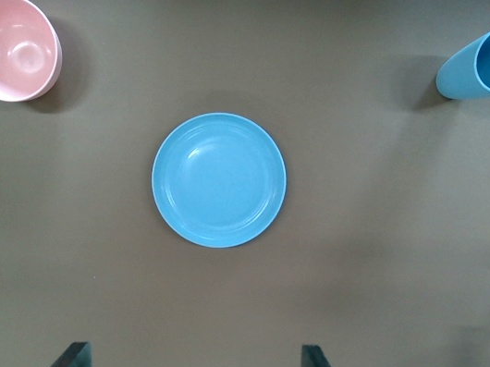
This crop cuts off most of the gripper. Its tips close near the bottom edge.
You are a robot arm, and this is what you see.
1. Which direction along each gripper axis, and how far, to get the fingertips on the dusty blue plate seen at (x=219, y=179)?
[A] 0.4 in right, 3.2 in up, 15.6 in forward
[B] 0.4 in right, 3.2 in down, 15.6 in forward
A
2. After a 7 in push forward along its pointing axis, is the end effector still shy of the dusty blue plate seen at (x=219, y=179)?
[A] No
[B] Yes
B
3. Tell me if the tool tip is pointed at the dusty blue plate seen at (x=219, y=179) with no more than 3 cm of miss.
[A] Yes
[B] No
B
